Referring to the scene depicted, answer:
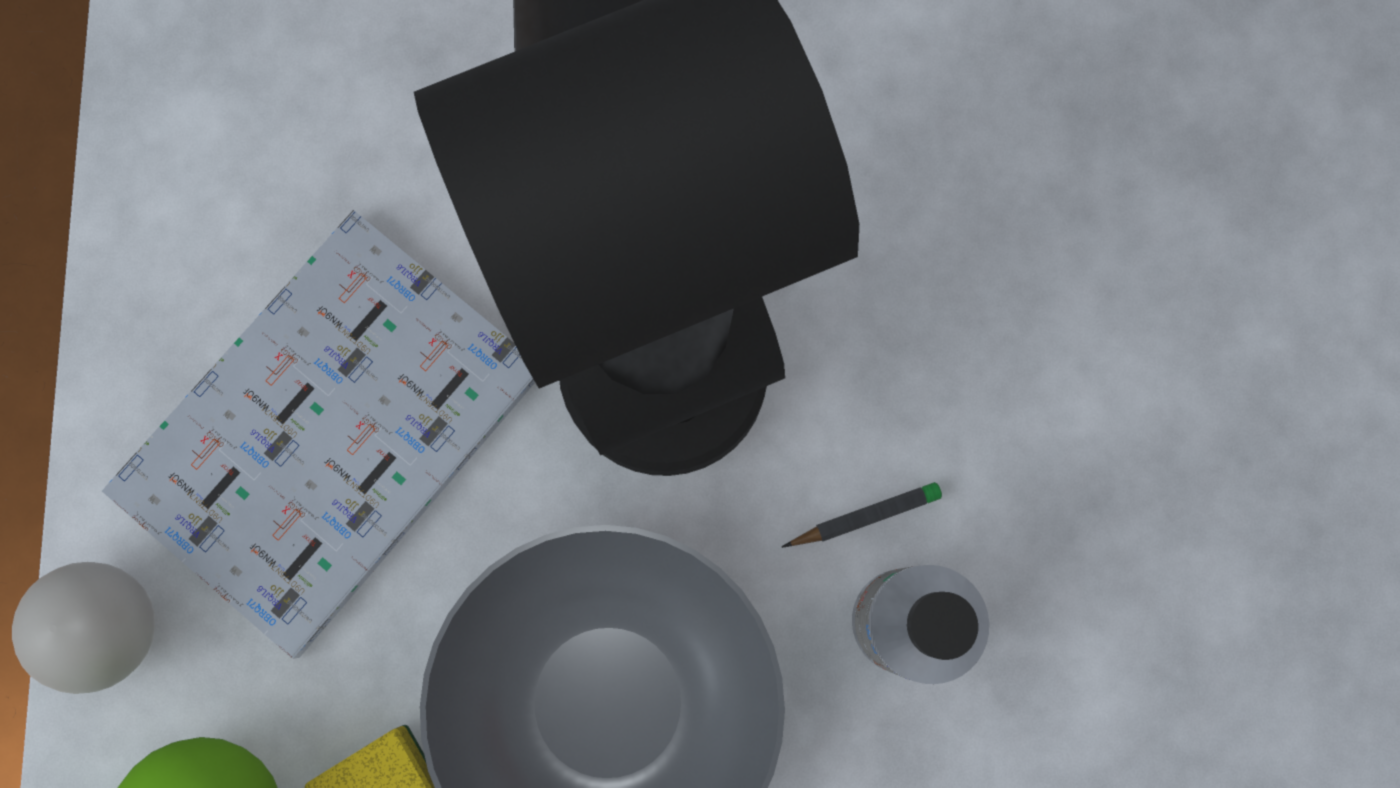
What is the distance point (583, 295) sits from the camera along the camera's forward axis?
325 millimetres

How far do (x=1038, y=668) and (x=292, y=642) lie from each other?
0.396m

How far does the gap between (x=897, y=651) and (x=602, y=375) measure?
0.189 metres

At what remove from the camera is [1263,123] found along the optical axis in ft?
2.469

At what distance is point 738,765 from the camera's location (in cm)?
67.8

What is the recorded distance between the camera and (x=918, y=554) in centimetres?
71.6

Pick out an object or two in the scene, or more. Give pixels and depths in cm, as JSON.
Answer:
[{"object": "bottle", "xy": [921, 623], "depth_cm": 58.8}, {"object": "ball", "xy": [83, 627], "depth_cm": 64.9}]

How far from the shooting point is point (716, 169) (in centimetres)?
31.9

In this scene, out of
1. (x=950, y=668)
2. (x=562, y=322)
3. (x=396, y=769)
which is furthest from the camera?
(x=396, y=769)

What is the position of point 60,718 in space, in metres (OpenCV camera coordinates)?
(-0.341, 0.173, 0.705)

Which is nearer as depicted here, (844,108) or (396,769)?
(396,769)

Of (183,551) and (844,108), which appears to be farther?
(844,108)

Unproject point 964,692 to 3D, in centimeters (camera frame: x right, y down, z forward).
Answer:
(14.1, 15.9, 70.5)

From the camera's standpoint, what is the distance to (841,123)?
754 millimetres

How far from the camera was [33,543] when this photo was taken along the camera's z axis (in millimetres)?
1489

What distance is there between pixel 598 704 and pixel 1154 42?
487 mm

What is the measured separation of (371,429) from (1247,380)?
481mm

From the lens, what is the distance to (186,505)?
710 mm
